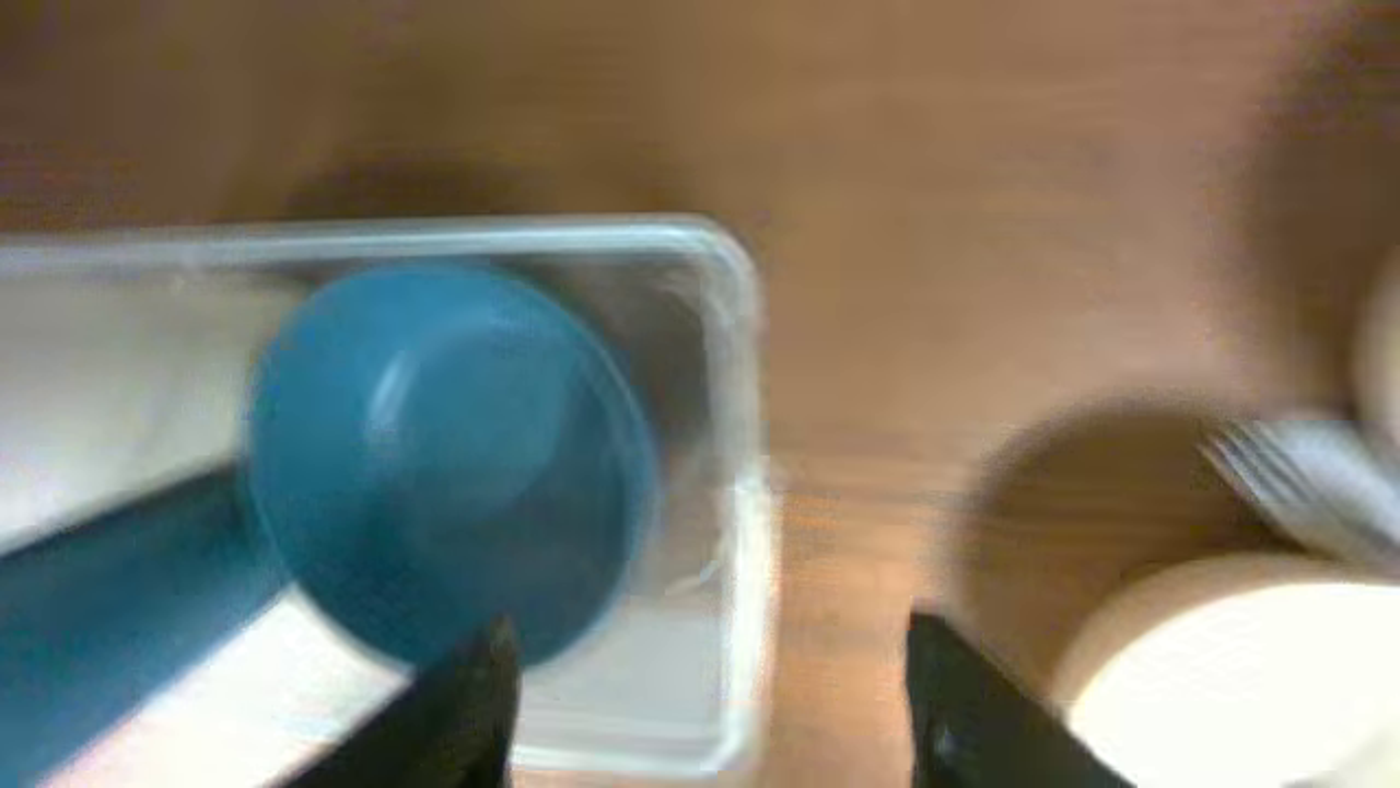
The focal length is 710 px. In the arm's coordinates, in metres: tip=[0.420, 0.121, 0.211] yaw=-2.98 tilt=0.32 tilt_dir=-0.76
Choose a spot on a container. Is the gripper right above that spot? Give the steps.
Container: at (644, 708)
Where the gripper would land: (795, 384)
Offset right in the image ≈ -0.071 m
Offset up in the image ≈ -0.168 m
Image right, in the arm's axes = (cos(yaw), sin(yaw)) = (cos(-2.98), sin(-2.98)) = (-0.987, -0.161)
Image up, in the arm's axes = (-sin(yaw), cos(yaw)) = (0.161, -0.987)
Move = offset right × image right + offset up × image up = -0.071 × (-0.987, -0.161) + (-0.168) × (0.161, -0.987) = (0.043, 0.177) m
Target = tip + move = (0.420, 0.121) + (0.043, 0.177) = (0.463, 0.298) m
Length of the move = √(0.043² + 0.177²) = 0.182 m
Lined up (within 0.02 m)? 0.182 ≥ 0.02, so no
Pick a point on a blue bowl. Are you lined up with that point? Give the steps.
Blue bowl: at (453, 447)
Where the gripper would land: (795, 384)
Offset right in the image ≈ -0.159 m
Offset up in the image ≈ -0.035 m
Image right, in the arm's axes = (cos(yaw), sin(yaw)) = (cos(-2.98), sin(-2.98)) = (-0.987, -0.161)
Image up, in the arm's axes = (-sin(yaw), cos(yaw)) = (0.161, -0.987)
Move = offset right × image right + offset up × image up = -0.159 × (-0.987, -0.161) + (-0.035) × (0.161, -0.987) = (0.151, 0.060) m
Target = tip + move = (0.420, 0.121) + (0.151, 0.060) = (0.571, 0.181) m
Length of the move = √(0.151² + 0.060²) = 0.162 m
Lined up (within 0.02 m)? 0.162 ≥ 0.02, so no
